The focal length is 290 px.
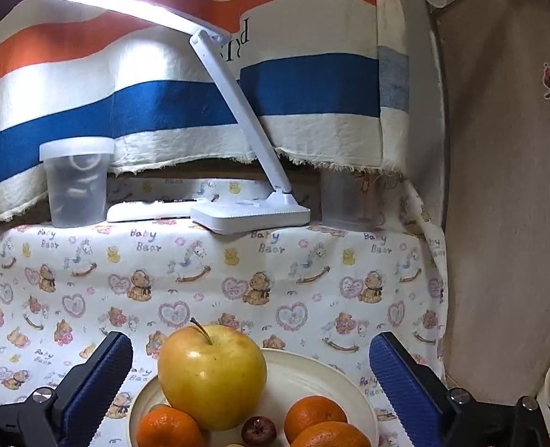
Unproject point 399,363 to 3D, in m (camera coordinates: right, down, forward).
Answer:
(0.043, 0.046, 0.083)

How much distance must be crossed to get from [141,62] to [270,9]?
166mm

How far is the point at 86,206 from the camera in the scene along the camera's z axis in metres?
0.294

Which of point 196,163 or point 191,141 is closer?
point 191,141

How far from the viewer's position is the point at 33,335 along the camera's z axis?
0.839 feet

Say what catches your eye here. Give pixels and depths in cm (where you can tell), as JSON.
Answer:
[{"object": "white remote", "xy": [153, 211], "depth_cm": 33.6}, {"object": "clear cup", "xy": [340, 201]}, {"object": "cream plate", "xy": [317, 372], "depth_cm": 25.4}, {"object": "big yellow apple", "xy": [212, 380], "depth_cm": 17.1}, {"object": "round wooden board", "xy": [519, 196]}, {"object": "lit desk lamp", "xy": [248, 212], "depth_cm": 30.1}]

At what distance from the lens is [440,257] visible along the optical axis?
30.5 cm

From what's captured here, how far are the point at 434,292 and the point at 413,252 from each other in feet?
0.195

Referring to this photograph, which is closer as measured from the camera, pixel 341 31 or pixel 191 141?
pixel 341 31

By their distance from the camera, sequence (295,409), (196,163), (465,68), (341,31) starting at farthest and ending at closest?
1. (196,163)
2. (465,68)
3. (341,31)
4. (295,409)

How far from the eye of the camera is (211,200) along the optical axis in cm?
40.4

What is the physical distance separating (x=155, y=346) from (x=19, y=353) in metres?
0.187

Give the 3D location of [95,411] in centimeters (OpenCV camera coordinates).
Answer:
(-5.5, 5.8, 6.2)

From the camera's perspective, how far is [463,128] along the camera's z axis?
286mm

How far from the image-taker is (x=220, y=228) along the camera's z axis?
28.4 cm

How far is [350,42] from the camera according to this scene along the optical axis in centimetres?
24.2

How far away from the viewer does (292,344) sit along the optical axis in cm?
30.4

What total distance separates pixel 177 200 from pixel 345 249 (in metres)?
0.243
